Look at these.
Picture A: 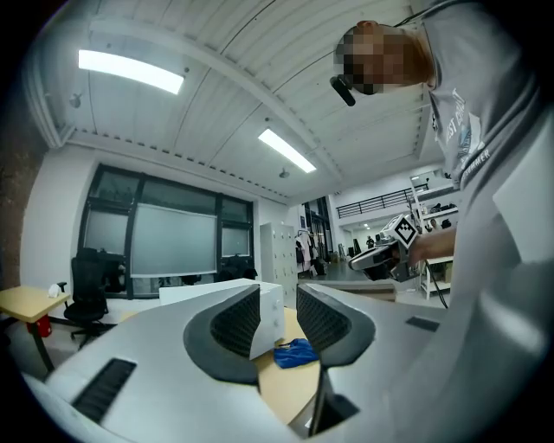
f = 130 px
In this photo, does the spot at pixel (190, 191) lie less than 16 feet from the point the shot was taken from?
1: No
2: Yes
2

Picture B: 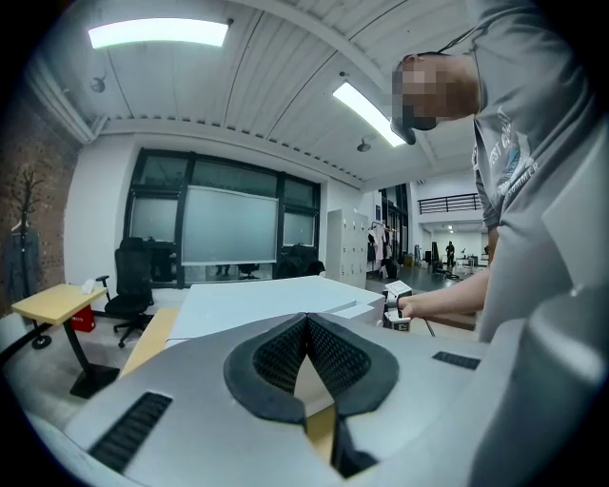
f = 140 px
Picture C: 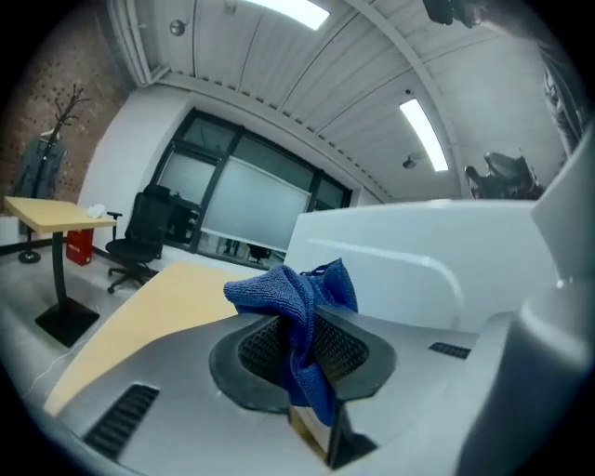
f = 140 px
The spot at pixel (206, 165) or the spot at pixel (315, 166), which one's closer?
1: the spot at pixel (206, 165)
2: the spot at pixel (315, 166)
1

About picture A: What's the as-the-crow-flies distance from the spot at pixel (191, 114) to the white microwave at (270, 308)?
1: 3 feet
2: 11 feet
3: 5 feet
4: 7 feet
4

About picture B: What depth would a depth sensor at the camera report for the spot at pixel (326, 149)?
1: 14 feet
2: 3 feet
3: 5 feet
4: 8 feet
4

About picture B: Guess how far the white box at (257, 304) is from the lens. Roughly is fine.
1 foot

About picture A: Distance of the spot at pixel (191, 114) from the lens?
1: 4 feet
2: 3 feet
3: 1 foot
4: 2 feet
1

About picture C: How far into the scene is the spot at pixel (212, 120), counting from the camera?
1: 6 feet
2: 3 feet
1

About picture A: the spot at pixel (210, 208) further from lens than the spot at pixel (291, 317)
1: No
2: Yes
2

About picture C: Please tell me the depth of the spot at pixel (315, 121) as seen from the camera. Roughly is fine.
6 feet

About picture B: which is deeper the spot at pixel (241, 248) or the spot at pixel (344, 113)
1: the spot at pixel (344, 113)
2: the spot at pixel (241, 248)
2

